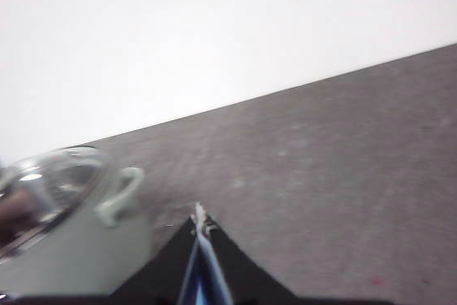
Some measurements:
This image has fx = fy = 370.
<question>how far r the fingers from the lid at [10, 205]</question>
<answer>326 millimeters.</answer>
